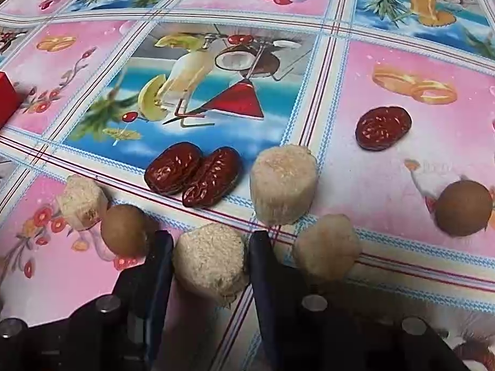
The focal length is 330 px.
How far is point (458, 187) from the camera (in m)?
0.103
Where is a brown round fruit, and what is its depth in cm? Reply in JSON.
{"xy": [465, 204], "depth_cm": 9.8}
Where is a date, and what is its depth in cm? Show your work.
Pixel: (219, 170)
Endpoints: (197, 207), (233, 148)
Size in the image = √((233 − 197)² + (207 − 148)²) = 69 px
Real size ≈ 2.8 cm
Depth = focal length × real size ÷ size in the image = 330 × 2.8 ÷ 69 = 13.4 cm
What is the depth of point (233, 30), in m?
0.213
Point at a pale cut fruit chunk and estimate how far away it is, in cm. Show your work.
Pixel: (285, 170)
Endpoints: (279, 146), (288, 223)
Size in the image = √((288 − 279)² + (223 − 146)²) = 78 px
Real size ≈ 2.9 cm
Depth = focal length × real size ÷ size in the image = 330 × 2.9 ÷ 78 = 12.3 cm
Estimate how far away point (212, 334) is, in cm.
10.7
